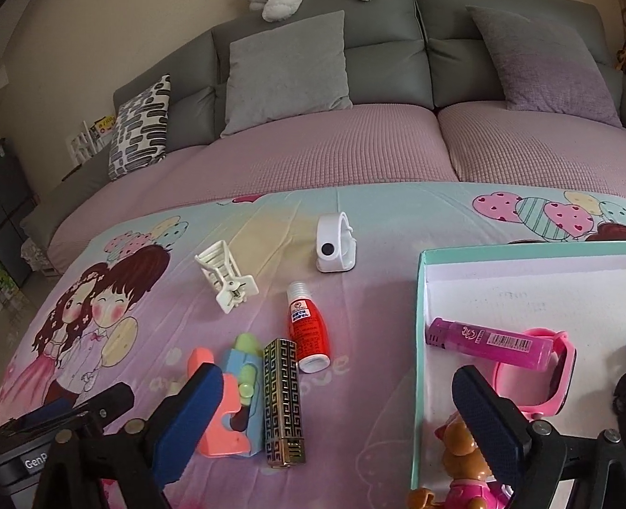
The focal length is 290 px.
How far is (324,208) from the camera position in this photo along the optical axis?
0.330 meters

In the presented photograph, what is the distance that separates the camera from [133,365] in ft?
0.744

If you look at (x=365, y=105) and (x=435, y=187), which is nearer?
(x=435, y=187)

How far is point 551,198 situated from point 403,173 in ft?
0.698

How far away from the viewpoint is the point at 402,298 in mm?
207

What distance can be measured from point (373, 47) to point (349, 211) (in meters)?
0.773

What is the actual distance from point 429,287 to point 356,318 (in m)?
0.060

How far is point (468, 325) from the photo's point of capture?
15.2 centimetres

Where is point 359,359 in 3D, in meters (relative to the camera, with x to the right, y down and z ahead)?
(0.030, 0.068, 0.179)

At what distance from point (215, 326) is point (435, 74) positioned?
0.909 meters

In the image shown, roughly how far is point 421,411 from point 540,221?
0.747 ft

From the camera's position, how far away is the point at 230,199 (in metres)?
0.442

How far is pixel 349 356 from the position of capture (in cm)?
18.3

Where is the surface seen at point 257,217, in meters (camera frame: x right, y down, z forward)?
(-0.069, -0.046, 0.352)

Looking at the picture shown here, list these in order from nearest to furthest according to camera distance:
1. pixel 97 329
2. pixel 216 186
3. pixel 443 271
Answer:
pixel 443 271 → pixel 97 329 → pixel 216 186

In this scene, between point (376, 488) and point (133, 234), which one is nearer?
point (376, 488)

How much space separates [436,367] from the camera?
0.156 metres

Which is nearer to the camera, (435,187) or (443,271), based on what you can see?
(443,271)

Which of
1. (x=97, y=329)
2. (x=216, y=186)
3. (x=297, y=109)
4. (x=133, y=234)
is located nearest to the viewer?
(x=97, y=329)

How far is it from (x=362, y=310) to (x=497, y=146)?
15.33 inches

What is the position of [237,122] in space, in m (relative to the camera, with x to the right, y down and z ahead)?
(-0.231, -0.400, 0.790)

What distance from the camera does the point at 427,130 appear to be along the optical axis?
53.5cm

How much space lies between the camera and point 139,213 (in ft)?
1.891
